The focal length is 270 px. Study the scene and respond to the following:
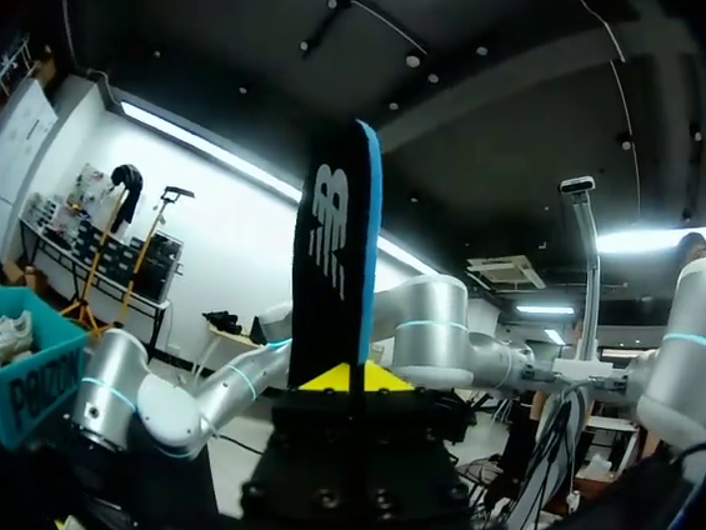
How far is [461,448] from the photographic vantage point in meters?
2.688

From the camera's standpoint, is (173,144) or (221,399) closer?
(221,399)

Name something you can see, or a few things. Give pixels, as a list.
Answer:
- insole (338, 243)

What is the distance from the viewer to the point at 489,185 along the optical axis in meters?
2.719

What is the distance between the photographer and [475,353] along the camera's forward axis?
1.348ft

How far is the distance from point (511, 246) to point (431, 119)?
8.783 ft

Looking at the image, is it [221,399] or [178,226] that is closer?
[221,399]

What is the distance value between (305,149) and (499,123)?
2.239 metres

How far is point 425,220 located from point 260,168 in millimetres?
2447

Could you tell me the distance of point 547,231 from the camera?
2847 millimetres

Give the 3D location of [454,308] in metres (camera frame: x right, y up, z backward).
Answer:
(0.159, -0.067, -0.389)

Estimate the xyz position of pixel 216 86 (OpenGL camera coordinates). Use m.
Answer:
(-1.680, 2.212, -2.379)

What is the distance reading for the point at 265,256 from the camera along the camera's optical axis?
3.036 meters

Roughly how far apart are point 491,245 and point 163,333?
4653 mm

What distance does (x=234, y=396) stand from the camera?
0.429 meters

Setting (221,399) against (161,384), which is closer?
(161,384)

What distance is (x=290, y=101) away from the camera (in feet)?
8.339

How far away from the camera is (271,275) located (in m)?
3.050
